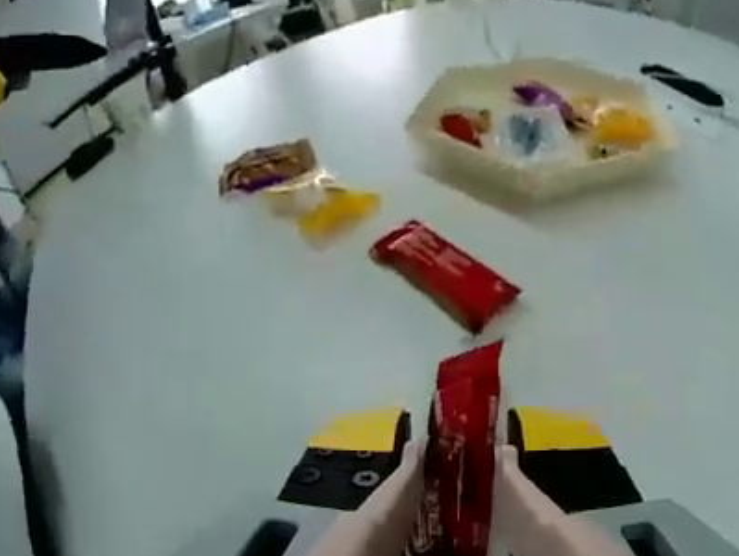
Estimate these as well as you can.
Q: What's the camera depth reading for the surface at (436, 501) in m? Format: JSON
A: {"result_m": 0.107}
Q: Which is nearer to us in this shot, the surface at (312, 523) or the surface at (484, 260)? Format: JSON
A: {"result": "surface at (312, 523)"}
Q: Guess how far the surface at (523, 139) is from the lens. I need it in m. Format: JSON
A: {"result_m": 0.249}
